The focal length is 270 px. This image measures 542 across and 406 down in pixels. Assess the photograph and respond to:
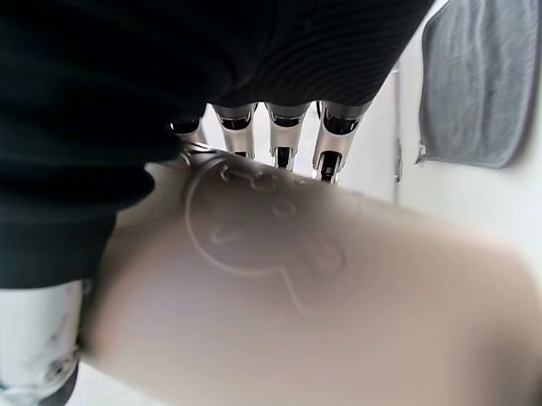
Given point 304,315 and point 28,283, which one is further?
point 304,315

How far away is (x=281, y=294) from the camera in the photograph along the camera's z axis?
0.075 m

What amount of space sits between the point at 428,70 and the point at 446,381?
58.5 cm

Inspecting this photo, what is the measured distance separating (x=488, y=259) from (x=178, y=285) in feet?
0.330

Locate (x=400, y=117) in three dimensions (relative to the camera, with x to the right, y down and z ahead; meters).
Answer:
(0.360, -0.254, 0.684)

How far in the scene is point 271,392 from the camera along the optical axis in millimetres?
72

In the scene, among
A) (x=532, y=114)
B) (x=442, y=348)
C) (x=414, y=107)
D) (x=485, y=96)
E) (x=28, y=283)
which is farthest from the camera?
(x=414, y=107)

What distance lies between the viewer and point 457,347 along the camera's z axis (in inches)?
2.92

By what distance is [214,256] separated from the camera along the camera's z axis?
0.254 ft

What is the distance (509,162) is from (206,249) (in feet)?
1.237

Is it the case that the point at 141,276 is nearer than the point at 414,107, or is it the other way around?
the point at 141,276

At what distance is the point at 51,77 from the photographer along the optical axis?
4.0 centimetres

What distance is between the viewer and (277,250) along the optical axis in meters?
0.080

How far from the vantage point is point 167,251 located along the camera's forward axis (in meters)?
0.078

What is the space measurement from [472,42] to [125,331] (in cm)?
50.1

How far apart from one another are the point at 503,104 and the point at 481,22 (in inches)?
4.70

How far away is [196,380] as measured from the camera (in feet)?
0.236

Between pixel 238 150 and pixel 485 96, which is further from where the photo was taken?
pixel 485 96

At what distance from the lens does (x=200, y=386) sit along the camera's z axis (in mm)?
72

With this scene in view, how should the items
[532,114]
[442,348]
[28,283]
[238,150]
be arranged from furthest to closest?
[532,114] > [238,150] > [442,348] > [28,283]

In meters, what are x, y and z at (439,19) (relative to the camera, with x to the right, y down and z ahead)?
(0.300, -0.329, 0.443)

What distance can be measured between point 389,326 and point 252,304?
3.8 centimetres

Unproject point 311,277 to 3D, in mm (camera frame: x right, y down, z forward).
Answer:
(15, 18, 78)
